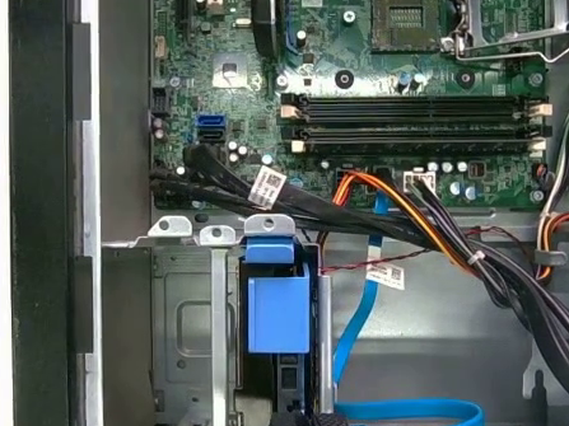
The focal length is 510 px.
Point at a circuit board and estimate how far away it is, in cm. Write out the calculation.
Pixel: (365, 17)
Opposite edges: (154, 69), (544, 69)
Size in the image = 544 − 154 = 390 px
True size ≈ 24.4 cm
Distance = focal length × true size ÷ size in the image = 510 × 24.4 ÷ 390 = 31.9 cm
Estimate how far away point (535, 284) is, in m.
0.249
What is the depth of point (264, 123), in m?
0.314
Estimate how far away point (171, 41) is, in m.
0.317
